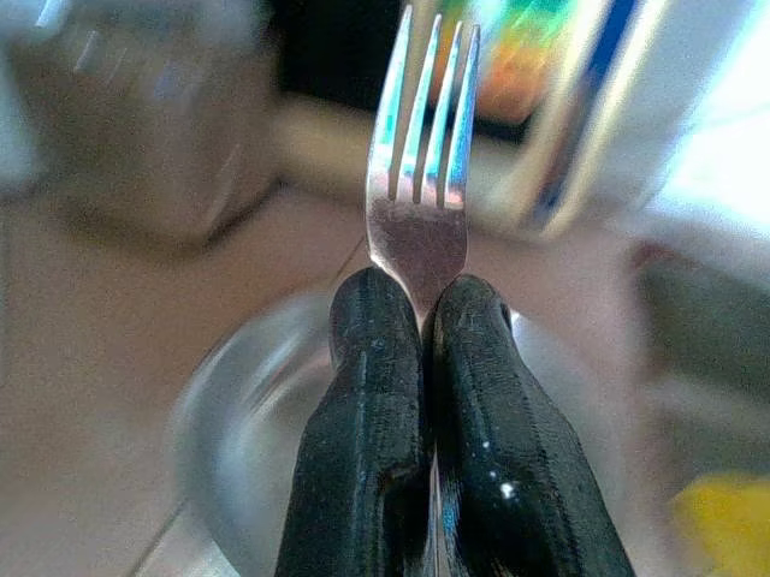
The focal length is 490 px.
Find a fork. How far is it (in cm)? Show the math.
Pixel: (415, 225)
Edge pixels: (366, 166), (467, 172)
Span in pixels = √((467 − 366)² + (172 − 166)²) = 101 px
Real span ≈ 2.3 cm
Depth = focal length × real span ÷ span in pixels = 490 × 2.3 ÷ 101 = 11.2 cm
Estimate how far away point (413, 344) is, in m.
0.07
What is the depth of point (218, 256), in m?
0.30
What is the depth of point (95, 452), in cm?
19.3
